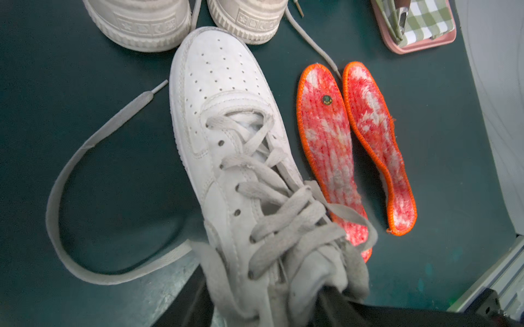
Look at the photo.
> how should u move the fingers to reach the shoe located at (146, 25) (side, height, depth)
left: 83 millimetres, then up: 110 millimetres, then forward: 99 millimetres
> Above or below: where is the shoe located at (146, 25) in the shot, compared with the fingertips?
above
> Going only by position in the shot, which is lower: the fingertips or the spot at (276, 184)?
the fingertips
